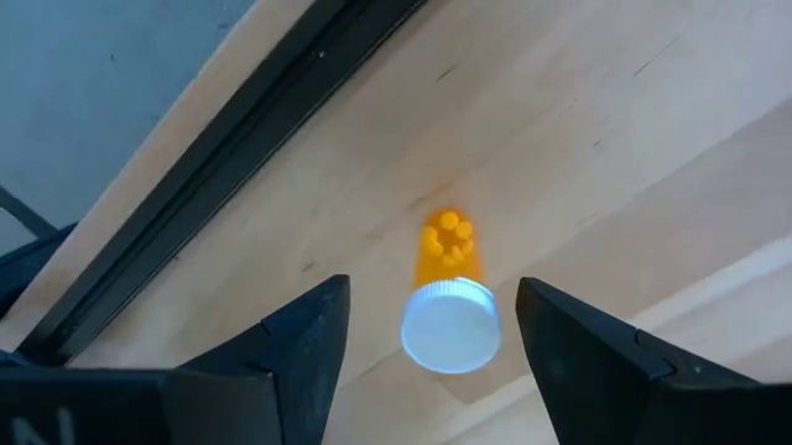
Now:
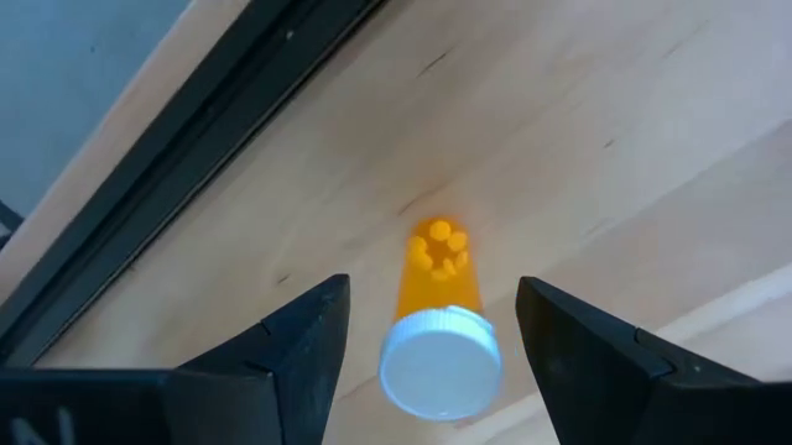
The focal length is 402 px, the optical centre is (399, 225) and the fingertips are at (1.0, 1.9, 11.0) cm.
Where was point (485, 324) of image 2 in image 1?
[486, 291]
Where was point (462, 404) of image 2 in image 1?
[468, 359]
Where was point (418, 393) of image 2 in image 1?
[433, 350]
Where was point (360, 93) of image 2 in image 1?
[379, 103]
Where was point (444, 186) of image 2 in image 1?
[452, 184]
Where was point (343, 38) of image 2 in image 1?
[365, 57]
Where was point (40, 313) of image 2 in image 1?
[96, 300]
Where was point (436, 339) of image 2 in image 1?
[445, 303]
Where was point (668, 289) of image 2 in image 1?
[655, 273]
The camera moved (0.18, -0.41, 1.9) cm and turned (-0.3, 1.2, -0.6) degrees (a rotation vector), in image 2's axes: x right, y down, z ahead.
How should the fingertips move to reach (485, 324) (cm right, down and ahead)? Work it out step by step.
In image 1: (486, 291)
Lens distortion: small
With the camera's turn undone = (486, 291) rotated by (0.3, -1.2, 0.6) degrees = (476, 289)
Parallax in y = 289 − 324 = -35 px
Pixels from centre = 289 − 225 = 64 px
Depth = (focal length × move down − pixels from centre × move ahead) ÷ parallax = (402 × (-0.41) − 64 × 1.9) ÷ (-35) = (-164.82 − 121.6) ÷ (-35) = -286.42 ÷ (-35) = 8.2 cm
Right of the camera = (x − centre x) × depth ÷ focal length = (485 − 399) × 8.2 ÷ 402 = 1.8 cm
Down from the camera = (y − centre y) × depth ÷ focal length = (324 − 225) × 8.2 ÷ 402 = 2.0 cm
Offset = (right, down, depth) − fingertips = (1.8, 2.0, 8.2) − (1.0, 1.9, 11.0) = (0.8, 0.1, -2.8) cm
Between the fingers? maybe
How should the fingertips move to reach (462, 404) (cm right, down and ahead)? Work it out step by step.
In image 1: (468, 359)
Lens distortion: small
With the camera's turn undone = (468, 359) rotated by (0.3, -1.2, 0.6) degrees = (458, 357)
Parallax in y = 357 − 404 = -47 px
Pixels from centre = 357 − 225 = 132 px
Depth = (focal length × move down − pixels from centre × move ahead) ÷ parallax = (402 × (-0.41) − 132 × 1.9) ÷ (-47) = (-164.82 − 250.8) ÷ (-47) = -415.62 ÷ (-47) = 8.8 cm
Right of the camera = (x − centre x) × depth ÷ focal length = (462 − 399) × 8.8 ÷ 402 = 1.4 cm
Down from the camera = (y − centre y) × depth ÷ focal length = (404 − 225) × 8.8 ÷ 402 = 3.9 cm
Offset = (right, down, depth) − fingertips = (1.4, 3.9, 8.8) − (1.0, 1.9, 11.0) = (0.4, 2.0, -2.2) cm
Between the fingers? maybe
